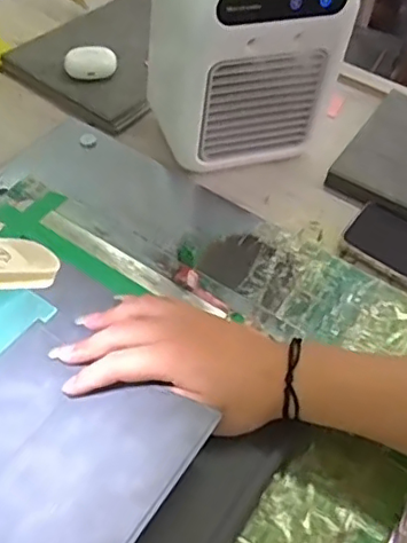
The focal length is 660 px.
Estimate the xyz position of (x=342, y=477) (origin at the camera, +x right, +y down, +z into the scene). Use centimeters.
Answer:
(9.6, 14.1, 47.9)

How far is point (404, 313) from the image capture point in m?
0.570

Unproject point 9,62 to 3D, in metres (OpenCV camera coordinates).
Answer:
(-0.224, -0.241, 0.732)

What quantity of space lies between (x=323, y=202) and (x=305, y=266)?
10.3cm

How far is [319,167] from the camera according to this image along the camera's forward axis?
2.276ft

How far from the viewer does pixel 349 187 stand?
66.0 cm

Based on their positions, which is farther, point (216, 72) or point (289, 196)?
point (289, 196)

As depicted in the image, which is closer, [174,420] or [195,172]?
[174,420]

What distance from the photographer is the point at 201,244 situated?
0.605m

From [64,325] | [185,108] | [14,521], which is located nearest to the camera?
[14,521]

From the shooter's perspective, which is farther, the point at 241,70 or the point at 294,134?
the point at 294,134

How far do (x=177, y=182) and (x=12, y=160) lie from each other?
0.168 meters

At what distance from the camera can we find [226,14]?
1.686 ft

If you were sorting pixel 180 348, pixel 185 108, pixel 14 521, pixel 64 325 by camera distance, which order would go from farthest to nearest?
1. pixel 185 108
2. pixel 64 325
3. pixel 180 348
4. pixel 14 521

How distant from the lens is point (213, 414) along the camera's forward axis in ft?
1.442

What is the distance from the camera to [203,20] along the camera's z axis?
0.547 m

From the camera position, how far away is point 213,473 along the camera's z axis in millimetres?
458

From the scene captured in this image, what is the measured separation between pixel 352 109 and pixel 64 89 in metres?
0.335

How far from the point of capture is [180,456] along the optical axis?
0.422 meters

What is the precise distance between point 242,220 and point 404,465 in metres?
0.250

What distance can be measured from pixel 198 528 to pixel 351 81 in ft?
1.808

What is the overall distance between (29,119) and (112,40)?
0.156 meters

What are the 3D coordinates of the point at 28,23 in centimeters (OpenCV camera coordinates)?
(-22.5, -31.8, 80.8)
